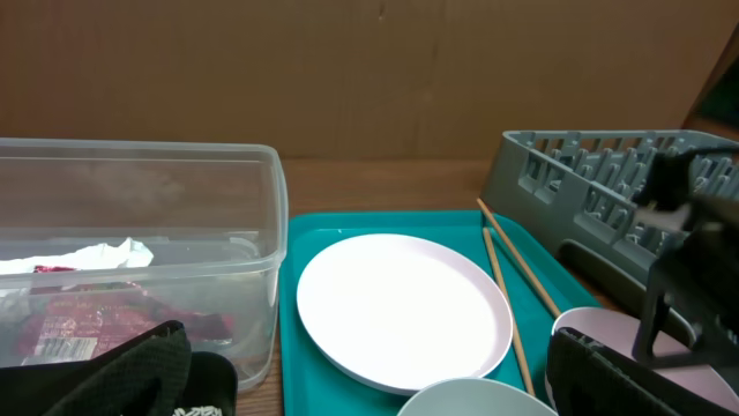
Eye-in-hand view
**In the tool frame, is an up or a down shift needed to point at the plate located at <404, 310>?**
down

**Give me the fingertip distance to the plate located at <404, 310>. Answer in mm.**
249 mm

